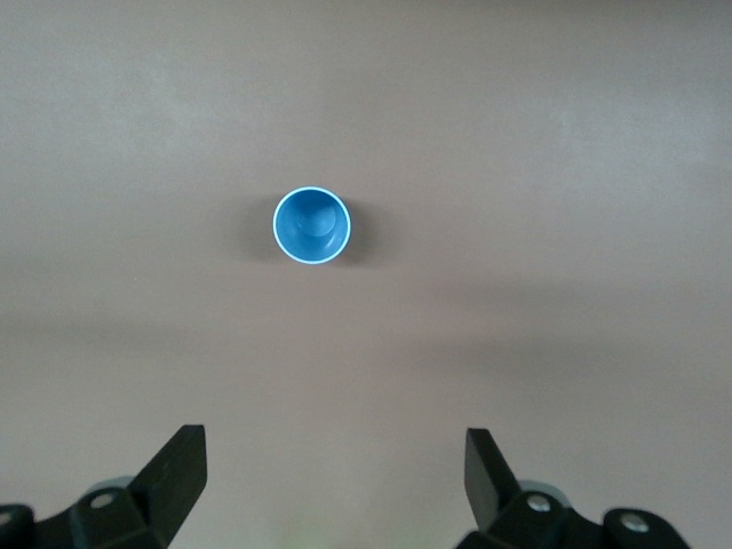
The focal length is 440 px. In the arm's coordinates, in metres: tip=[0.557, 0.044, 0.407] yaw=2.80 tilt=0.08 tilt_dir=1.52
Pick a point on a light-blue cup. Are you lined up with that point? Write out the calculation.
Light-blue cup: at (311, 223)
Going straight down, the gripper lands at: (350, 263)
Gap right in the image ≈ -0.047 m
Gap up in the image ≈ 0.050 m
Image right, in the arm's axes = (cos(yaw), sin(yaw)) = (cos(2.80), sin(2.80)) = (-0.942, 0.335)
Image up, in the arm's axes = (-sin(yaw), cos(yaw)) = (-0.335, -0.942)
Move = gap right × image right + gap up × image up = -0.047 × (-0.942, 0.335) + 0.050 × (-0.335, -0.942) = (0.028, -0.063) m
New position = tip + move = (0.557, 0.044) + (0.028, -0.063) = (0.585, -0.019) m
Length of the move = √(0.028² + (-0.063)²) = 0.069 m
Lined up (within 0.02 m)? 0.069 ≥ 0.02, so no
